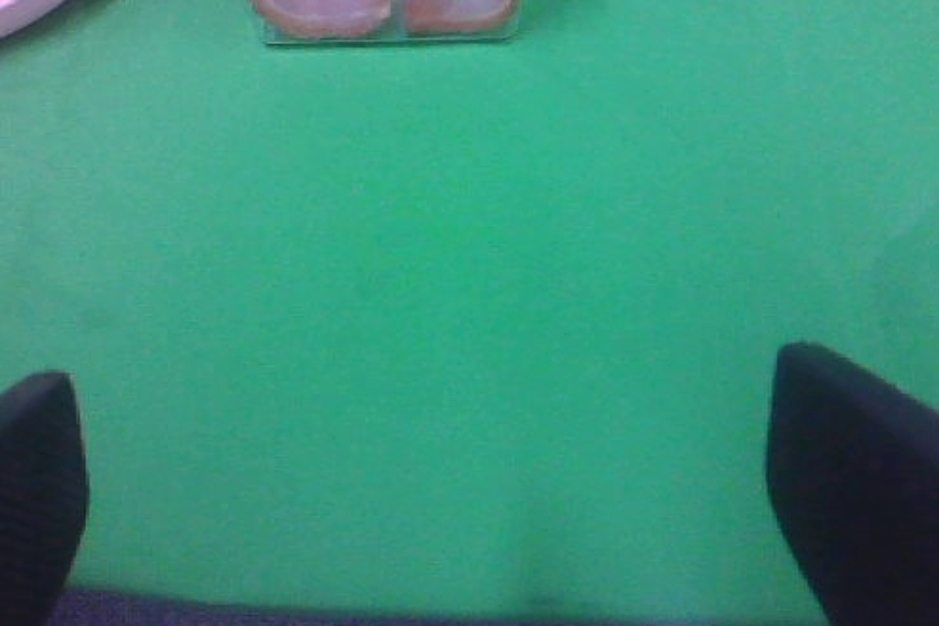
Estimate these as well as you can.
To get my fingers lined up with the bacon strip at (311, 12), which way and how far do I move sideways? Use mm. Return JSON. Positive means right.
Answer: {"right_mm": -38}
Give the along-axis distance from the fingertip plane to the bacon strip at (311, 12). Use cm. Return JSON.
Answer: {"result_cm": 31.7}
